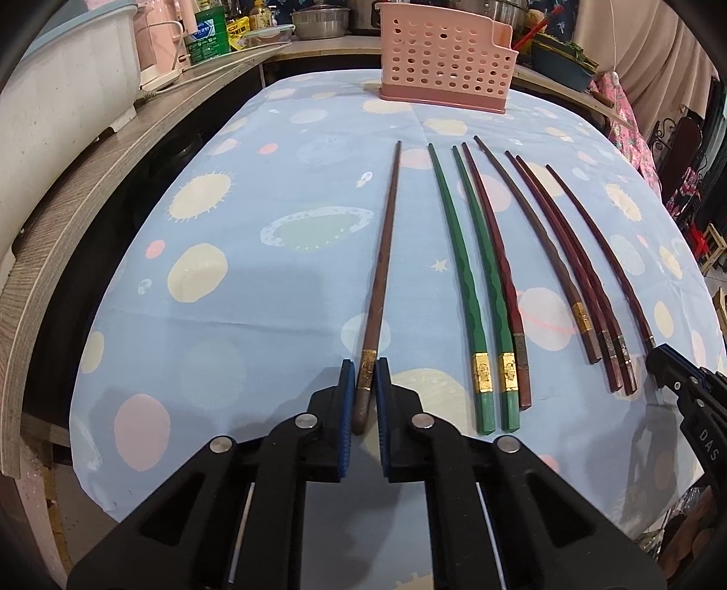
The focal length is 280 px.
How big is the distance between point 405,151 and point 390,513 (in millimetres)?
262

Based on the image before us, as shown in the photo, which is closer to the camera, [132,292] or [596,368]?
[596,368]

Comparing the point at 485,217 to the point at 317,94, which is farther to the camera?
the point at 317,94

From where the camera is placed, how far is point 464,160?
0.725 ft

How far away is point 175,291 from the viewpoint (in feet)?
0.501

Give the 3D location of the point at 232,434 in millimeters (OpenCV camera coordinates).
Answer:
(-63, 67, 111)

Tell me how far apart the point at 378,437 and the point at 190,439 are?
0.311ft

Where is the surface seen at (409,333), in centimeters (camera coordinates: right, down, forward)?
(2.3, 2.0, 13.8)

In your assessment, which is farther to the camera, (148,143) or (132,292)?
(148,143)

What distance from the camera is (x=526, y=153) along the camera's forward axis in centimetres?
23.7

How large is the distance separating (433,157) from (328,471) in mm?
239

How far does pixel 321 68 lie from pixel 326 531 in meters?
0.760

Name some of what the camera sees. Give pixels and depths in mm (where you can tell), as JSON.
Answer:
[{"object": "pink perforated utensil holder", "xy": [443, 57]}, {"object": "blue planet-print tablecloth", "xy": [255, 309], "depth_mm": 146}, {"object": "white tub", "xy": [55, 77]}, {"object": "brown chopstick", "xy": [384, 254], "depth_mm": 163}, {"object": "wooden counter", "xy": [91, 182]}]

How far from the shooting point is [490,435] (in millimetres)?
110

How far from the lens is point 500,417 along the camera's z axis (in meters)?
0.113

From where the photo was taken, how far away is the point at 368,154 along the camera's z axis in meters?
0.223

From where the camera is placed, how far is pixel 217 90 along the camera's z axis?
0.859ft

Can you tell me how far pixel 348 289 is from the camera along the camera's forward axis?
0.152 meters
